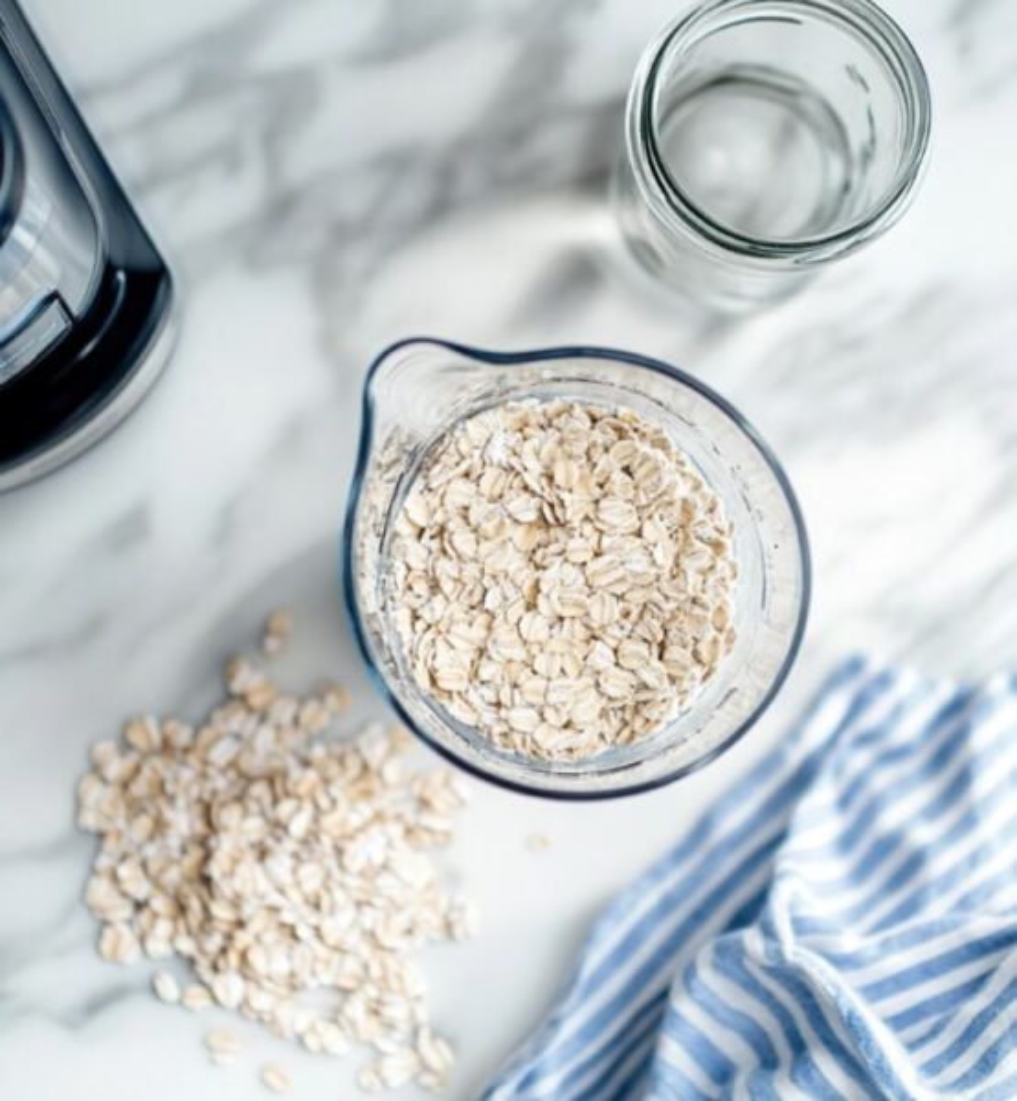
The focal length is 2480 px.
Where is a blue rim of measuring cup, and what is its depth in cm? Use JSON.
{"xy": [551, 358], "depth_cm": 60.6}
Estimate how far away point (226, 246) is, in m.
0.652
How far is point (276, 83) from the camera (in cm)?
64.7
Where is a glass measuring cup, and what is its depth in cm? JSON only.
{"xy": [694, 426], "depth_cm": 62.2}
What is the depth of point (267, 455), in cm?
65.4
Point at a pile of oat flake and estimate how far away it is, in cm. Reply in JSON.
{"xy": [278, 870], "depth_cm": 64.8}
